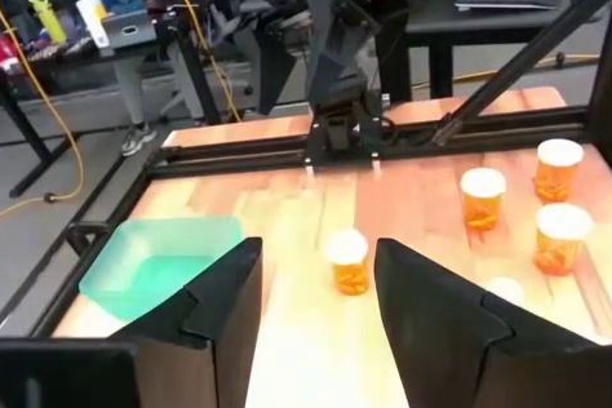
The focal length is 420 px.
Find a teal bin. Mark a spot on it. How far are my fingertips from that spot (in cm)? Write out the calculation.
Where the fingertips would meet: at (318, 264), depth ~ 11.0 cm
Teal bin: at (156, 253), depth ~ 60.2 cm
Forward = object depth - fingertip depth = 60.2 - 11.0 = 49.2 cm
Right of the fingertips ~ -18.8 cm
Down from the fingertips ~ 7.0 cm
Total distance = sqrt(forward**2 + right**2 + down**2) = sqrt(49.2**2 + (-18.8)**2 + 7.0**2) = 53.1 cm
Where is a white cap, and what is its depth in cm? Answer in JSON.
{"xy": [484, 181], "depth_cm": 48.8}
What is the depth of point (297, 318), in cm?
47.5
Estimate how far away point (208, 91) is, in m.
2.536
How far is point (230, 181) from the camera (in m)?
0.724
